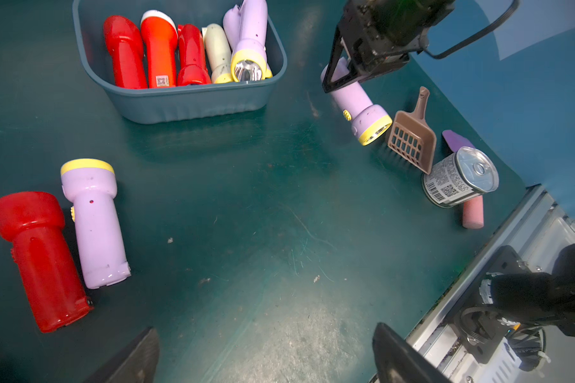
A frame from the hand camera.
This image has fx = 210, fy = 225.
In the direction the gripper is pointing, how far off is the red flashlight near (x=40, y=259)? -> I'd say 0.082 m.
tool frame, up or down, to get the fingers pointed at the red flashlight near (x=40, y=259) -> It's down in the gripper's frame.
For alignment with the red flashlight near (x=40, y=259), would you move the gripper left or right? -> That's left.
